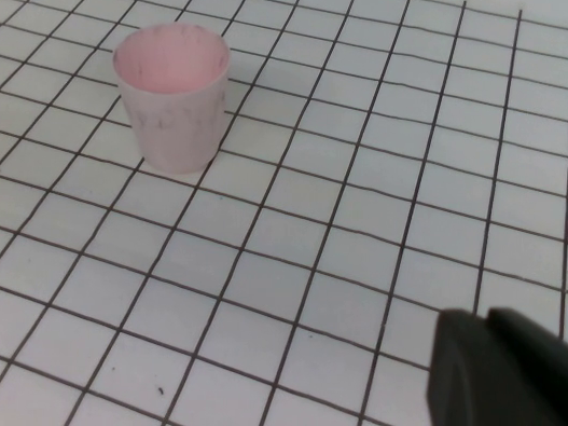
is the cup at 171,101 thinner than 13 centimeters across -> Yes.
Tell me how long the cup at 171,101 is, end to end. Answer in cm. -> 10.9 centimeters.
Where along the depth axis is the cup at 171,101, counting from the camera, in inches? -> 16.4 inches.
